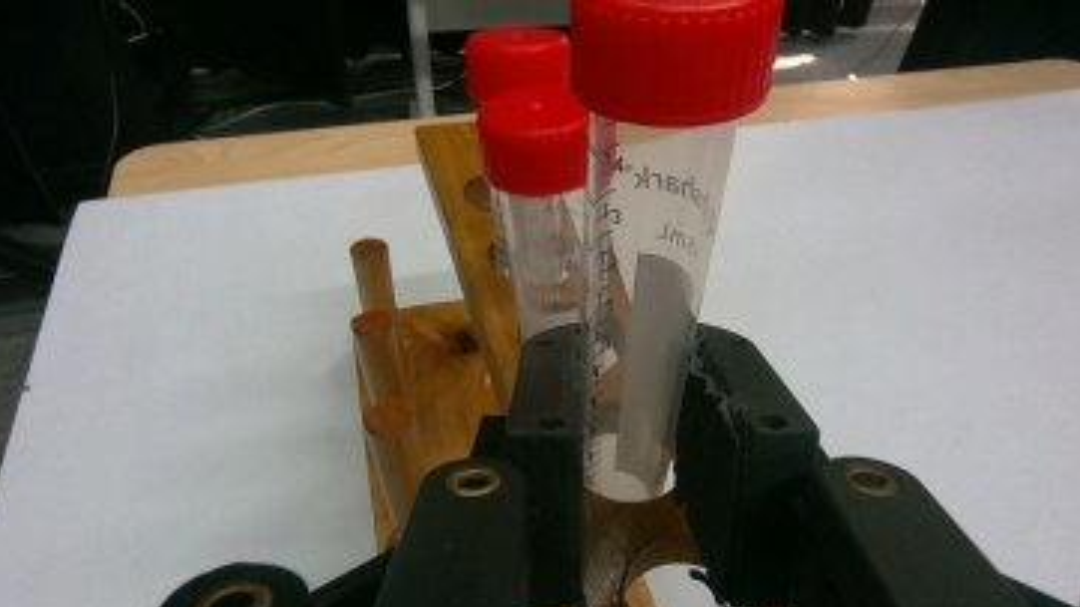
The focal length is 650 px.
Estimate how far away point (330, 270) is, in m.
0.282
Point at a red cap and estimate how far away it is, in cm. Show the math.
Location: (674, 55)
Opposite edges: (575, 62), (773, 62)
Apparent size = 773 - 575 = 198 px
Physical size ≈ 1.8 cm
Depth = focal length × physical size / apparent size = 650 × 1.8 / 198 = 5.9 cm
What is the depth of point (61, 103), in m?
1.104
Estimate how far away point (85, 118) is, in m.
1.138
